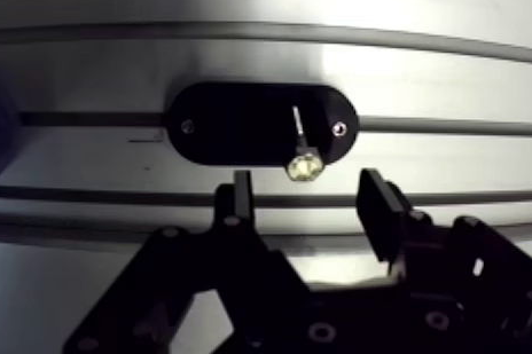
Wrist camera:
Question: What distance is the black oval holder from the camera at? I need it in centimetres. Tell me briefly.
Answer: It's roughly 22.9 centimeters from the lens.

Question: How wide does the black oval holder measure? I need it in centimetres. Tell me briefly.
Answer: 4.3 centimeters wide.

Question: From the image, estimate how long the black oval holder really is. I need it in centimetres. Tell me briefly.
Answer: I make the black oval holder about 10.5 centimeters.

